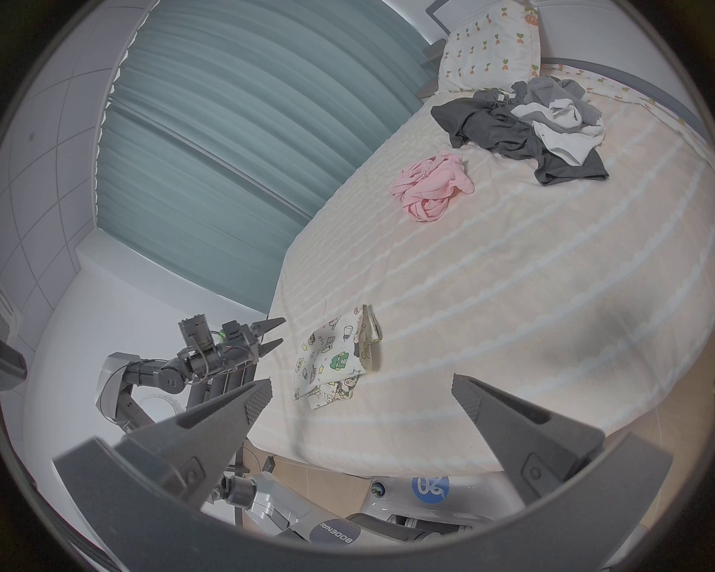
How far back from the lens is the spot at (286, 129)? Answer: Roughly 1.117 m.
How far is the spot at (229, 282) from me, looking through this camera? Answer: Roughly 2.134 m.
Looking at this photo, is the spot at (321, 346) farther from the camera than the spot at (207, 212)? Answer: No.
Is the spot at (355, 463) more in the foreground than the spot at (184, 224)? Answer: Yes.
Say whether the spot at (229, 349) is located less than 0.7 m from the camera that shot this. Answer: Yes.
